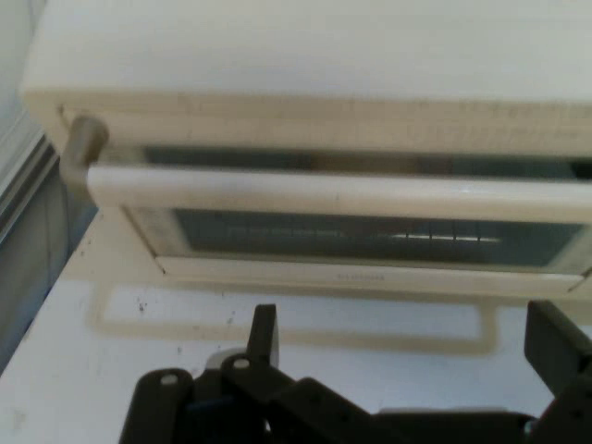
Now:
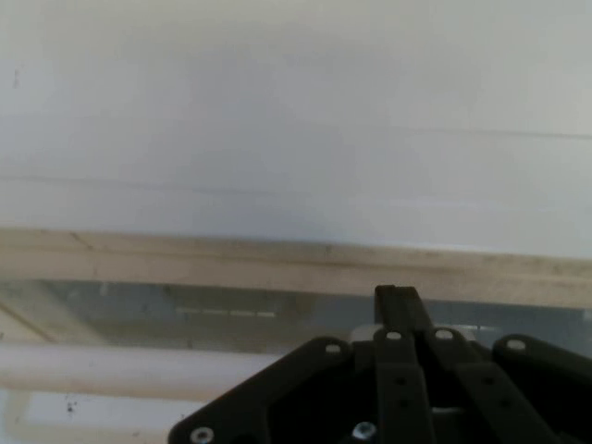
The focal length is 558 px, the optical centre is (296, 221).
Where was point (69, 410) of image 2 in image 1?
[141, 309]
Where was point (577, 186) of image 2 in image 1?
[527, 57]
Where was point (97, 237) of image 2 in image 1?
[195, 98]
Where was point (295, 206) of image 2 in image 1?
[329, 75]
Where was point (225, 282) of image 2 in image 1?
[279, 142]
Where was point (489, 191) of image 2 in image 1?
[465, 62]
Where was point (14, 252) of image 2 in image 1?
[136, 116]
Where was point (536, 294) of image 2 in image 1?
[502, 141]
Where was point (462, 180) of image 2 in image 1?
[446, 56]
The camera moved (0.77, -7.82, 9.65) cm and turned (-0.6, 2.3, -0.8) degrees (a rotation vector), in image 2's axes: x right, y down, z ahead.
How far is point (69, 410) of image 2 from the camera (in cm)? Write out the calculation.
Match in image 1: (141, 309)
Lens distortion: small
Corrected for the turn = (141, 309) rotated by (0.6, -2.3, 0.8) degrees = (116, 302)
Shift in y = 302 - 410 = -108 px
Pixels from centre = 302 - 221 = 81 px
Depth = (focal length × move down - pixels from centre × move ahead) / shift = (558 × (-7.82) - 81 × 9.65) / (-108) = (-4363.56 - 781.65) / (-108) = -5145.21 / (-108) = 47.6 cm
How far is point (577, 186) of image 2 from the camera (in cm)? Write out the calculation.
Match in image 1: (527, 57)
Lens distortion: small
Corrected for the turn = (527, 57) rotated by (0.6, -2.3, 0.8) degrees = (504, 56)
Shift in y = 56 - 186 = -130 px
Pixels from centre = 56 - 221 = -165 px
Depth = (focal length × move down - pixels from centre × move ahead) / shift = (558 × (-7.82) - (-165) × 9.65) / (-130) = (-4363.56 - (-1592.25)) / (-130) = -2771.31 / (-130) = 21.3 cm
